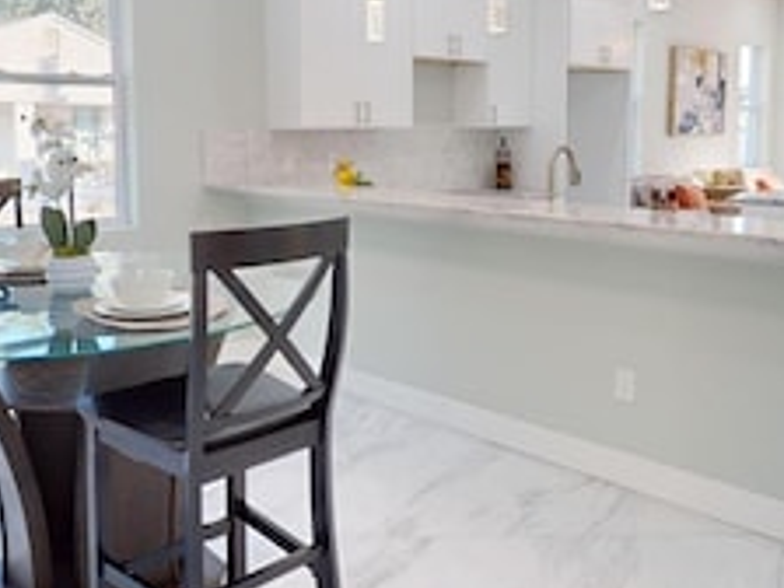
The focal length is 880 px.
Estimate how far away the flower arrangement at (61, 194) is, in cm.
239.8
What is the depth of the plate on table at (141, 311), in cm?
195.9
